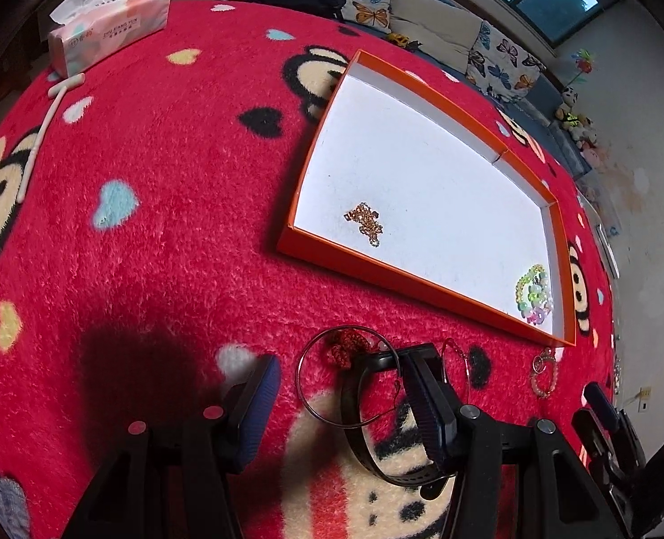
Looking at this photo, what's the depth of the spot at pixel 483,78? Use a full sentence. The spot at pixel 483,78 appears at a camera distance of 1196 millimeters.
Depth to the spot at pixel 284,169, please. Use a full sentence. The photo places the spot at pixel 284,169 at a depth of 156 millimeters.
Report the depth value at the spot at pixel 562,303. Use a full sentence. The camera's distance to the spot at pixel 562,303 comes out to 224 millimeters.
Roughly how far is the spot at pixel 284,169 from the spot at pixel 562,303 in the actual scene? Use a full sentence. Between the spot at pixel 284,169 and the spot at pixel 562,303, the distance is 305 millimeters.
